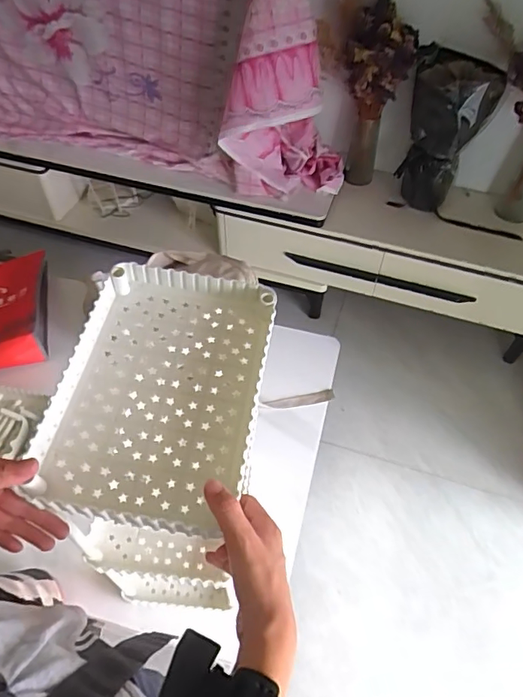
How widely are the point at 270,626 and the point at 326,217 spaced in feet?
4.221

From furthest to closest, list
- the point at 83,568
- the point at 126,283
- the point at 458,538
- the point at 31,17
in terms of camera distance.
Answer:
the point at 31,17
the point at 458,538
the point at 83,568
the point at 126,283

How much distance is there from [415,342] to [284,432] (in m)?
1.063

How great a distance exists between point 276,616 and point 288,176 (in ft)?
4.628

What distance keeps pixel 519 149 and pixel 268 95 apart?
759 mm

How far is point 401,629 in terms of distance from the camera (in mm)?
1164

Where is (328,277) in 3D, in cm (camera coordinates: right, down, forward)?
(21.9, -23.4, 162.0)

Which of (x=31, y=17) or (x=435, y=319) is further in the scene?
(x=435, y=319)

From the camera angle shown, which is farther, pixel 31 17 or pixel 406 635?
pixel 31 17

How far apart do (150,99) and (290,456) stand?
3.889ft

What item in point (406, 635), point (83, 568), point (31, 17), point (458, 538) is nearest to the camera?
point (83, 568)

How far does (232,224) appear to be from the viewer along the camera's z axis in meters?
1.611

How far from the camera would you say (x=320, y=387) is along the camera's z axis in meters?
1.096

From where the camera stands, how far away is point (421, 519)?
4.482ft

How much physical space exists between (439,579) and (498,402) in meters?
0.770

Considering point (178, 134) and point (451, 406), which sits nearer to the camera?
point (178, 134)

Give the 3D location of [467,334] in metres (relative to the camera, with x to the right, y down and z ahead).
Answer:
(0.770, -0.052, 1.840)

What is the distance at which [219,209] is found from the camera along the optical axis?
62.29 inches

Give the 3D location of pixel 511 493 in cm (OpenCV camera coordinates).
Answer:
(75.5, 43.7, 148.4)

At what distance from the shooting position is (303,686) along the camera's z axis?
105.9 cm

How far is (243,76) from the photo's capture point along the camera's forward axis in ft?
4.073

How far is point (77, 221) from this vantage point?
191.4cm

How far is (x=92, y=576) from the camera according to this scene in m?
0.850
